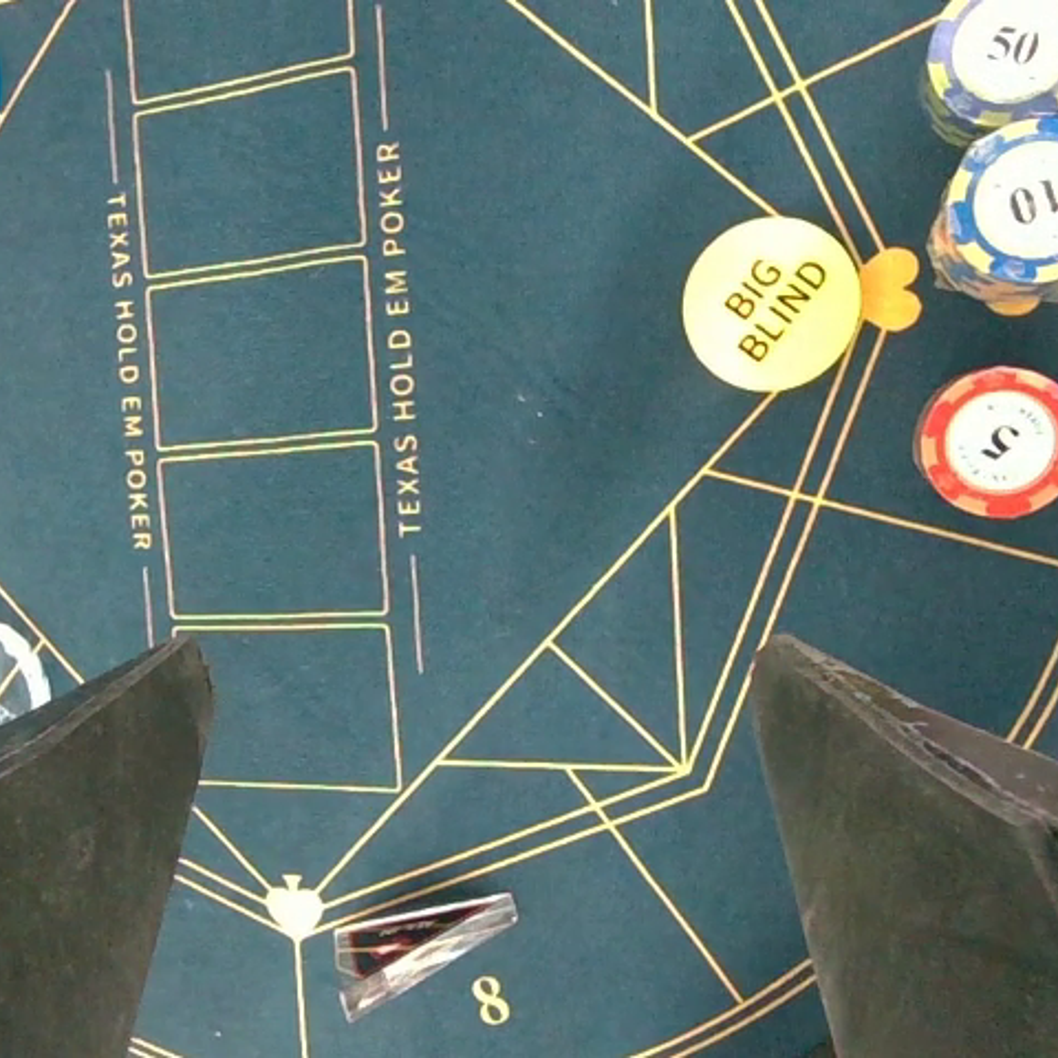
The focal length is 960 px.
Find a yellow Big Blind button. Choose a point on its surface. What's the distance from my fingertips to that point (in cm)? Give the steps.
Where the fingertips would meet: pixel (477, 657), depth ≈ 14.9 cm
Yellow Big Blind button: pixel (770, 305), depth ≈ 27.9 cm
Ahead = object depth - fingertip depth = 27.9 - 14.9 = 13.0 cm
Right of the fingertips ≈ 8.5 cm
Down from the fingertips ≈ -8.7 cm
Distance = √(ahead² + right² + down²) = √(13.0² + 8.5² + (-8.7)²) = 17.8 cm
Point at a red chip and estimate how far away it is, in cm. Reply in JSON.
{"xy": [1001, 439], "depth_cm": 25.3}
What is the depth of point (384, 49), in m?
0.315
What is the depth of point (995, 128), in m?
0.234
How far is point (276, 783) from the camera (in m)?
0.349
